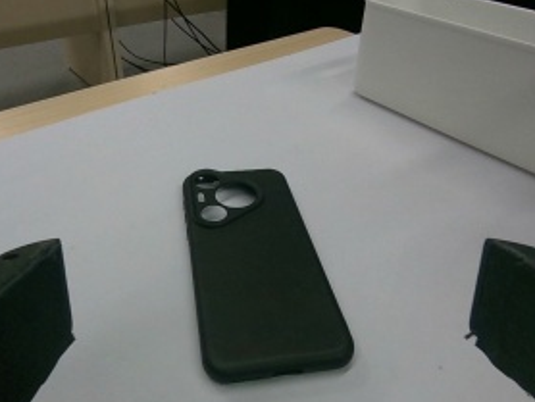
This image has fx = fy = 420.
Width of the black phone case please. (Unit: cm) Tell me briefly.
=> Around 7.5 cm, I'd say.
